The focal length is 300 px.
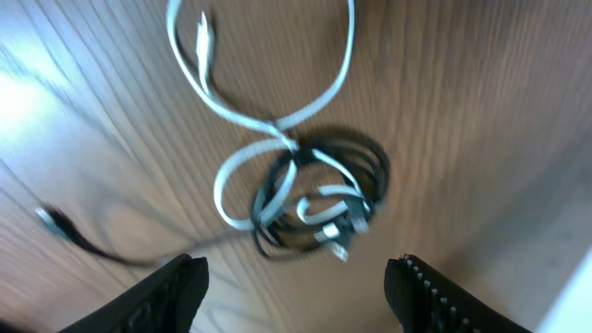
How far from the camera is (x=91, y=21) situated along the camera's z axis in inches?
6.20

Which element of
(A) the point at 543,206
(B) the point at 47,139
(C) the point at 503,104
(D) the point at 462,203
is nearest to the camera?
(B) the point at 47,139

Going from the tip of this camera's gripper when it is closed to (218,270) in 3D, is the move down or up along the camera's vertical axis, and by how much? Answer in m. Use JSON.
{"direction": "down", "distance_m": 0.072}

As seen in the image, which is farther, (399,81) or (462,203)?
(462,203)

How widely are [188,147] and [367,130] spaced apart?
13.9cm

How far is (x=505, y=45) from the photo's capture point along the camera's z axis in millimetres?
227

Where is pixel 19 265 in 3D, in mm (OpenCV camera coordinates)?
(-228, 81, 244)

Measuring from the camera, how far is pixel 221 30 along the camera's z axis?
0.574 feet

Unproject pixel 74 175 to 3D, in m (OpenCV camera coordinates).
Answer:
(-0.156, 0.006, 0.207)

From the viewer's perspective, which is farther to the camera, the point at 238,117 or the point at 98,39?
the point at 238,117

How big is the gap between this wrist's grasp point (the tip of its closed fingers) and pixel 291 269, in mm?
255

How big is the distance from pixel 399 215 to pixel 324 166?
0.121 meters

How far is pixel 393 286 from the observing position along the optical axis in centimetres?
9.7

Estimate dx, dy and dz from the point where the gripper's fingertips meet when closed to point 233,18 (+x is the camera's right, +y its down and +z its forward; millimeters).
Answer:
(-36, -120, 77)

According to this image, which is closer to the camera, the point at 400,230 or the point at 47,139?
the point at 47,139

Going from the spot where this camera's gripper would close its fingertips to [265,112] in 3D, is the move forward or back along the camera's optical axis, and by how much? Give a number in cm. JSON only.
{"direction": "forward", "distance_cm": 11.8}

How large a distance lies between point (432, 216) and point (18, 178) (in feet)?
1.216

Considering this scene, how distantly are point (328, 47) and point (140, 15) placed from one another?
0.111 m

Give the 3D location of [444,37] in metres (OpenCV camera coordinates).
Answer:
(0.104, -0.092, 0.211)

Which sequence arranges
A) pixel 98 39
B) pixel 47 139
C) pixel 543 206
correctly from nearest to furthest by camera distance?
pixel 98 39
pixel 47 139
pixel 543 206

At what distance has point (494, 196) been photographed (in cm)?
34.4

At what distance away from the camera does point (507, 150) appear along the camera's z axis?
11.84 inches

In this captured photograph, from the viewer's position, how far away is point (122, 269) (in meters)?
0.274

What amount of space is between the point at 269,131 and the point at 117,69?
0.103 meters

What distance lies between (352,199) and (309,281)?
0.469 feet

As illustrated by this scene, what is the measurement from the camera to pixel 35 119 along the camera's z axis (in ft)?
0.591

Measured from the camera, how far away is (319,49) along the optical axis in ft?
0.642
